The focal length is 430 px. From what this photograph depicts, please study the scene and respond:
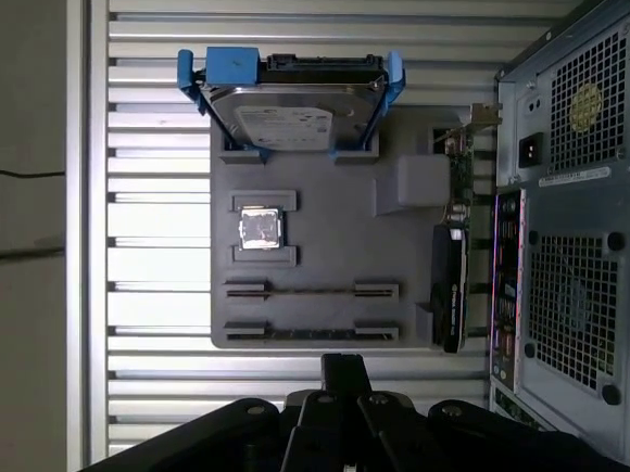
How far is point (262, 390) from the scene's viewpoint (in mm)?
379

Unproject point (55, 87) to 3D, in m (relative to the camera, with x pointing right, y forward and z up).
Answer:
(-0.684, 1.116, 0.393)

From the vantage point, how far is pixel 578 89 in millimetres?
283

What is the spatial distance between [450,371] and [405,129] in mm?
217

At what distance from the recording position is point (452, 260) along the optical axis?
0.30 metres

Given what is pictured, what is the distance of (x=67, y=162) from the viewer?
0.37 m

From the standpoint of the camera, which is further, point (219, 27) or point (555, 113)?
point (219, 27)

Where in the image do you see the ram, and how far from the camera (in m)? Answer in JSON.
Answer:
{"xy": [312, 290], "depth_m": 0.370}

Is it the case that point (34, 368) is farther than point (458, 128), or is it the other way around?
point (34, 368)

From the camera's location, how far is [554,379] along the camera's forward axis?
0.915ft

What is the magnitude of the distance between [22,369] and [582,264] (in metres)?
1.33

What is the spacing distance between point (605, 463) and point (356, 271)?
0.29m

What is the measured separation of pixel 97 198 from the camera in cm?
37.4

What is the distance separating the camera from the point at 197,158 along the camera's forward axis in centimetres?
37.4

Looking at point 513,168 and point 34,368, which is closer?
point 513,168

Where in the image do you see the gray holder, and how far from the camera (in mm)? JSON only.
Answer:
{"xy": [328, 226], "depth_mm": 370}

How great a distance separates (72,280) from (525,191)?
1.251 feet

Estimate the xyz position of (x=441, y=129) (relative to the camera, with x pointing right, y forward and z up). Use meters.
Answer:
(0.097, 0.329, 0.082)

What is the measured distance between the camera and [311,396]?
11.8cm
